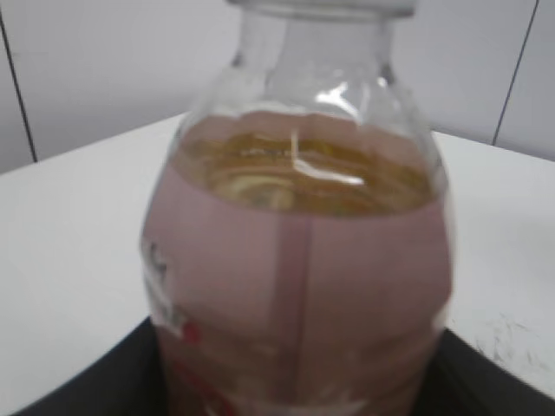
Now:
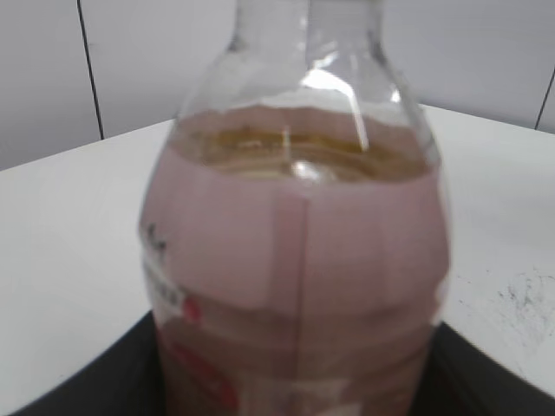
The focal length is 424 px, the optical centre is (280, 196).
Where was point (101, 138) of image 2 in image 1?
[32, 157]
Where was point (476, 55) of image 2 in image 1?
[436, 67]
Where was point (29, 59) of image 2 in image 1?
out of view
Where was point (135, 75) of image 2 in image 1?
[70, 87]
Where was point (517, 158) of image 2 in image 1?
[478, 177]
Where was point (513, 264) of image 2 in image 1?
[480, 311]
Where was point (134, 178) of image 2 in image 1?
[60, 215]
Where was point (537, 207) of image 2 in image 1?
[501, 236]
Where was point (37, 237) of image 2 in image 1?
out of view
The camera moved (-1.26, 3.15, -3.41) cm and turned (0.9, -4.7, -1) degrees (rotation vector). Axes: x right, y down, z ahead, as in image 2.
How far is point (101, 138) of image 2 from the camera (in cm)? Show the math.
Match in image 1: (32, 157)
Lens distortion: small
Without the rotation = (32, 157) rotated by (-0.9, 4.7, 1) degrees = (78, 161)
Parallax in x = 78 - 101 = -23 px
Pixels from centre = 78 - 280 = -202 px
Depth = (focal length * move right - pixels from centre * move ahead) / parallax = (424 * (-1.26) - (-202) * (-3.41)) / (-23) = (-534.24 - 688.82) / (-23) = -1223.06 / (-23) = 53.2 cm
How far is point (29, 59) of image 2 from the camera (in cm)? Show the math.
Match in image 1: out of view, so can't triangulate
Depth by eye ≈ 44.0 cm
